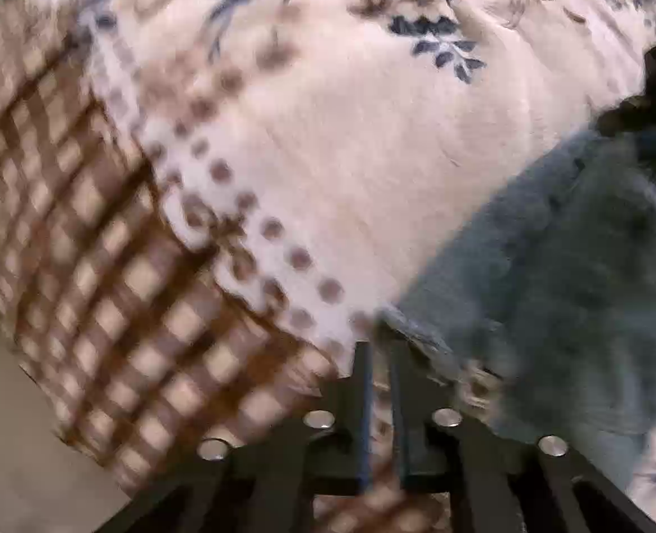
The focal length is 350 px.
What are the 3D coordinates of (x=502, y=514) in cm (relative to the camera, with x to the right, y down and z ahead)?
(2.8, 4.3, 4.2)

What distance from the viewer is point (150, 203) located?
0.528 feet

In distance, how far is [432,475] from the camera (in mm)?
60

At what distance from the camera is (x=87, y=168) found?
0.155 metres

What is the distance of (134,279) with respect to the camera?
0.159 m

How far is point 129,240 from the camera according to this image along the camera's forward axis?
0.523 feet

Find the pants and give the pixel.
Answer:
(585,284)

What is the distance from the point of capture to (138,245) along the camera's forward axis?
16.0 centimetres

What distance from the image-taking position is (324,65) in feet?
0.525

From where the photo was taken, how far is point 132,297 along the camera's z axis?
0.158 m
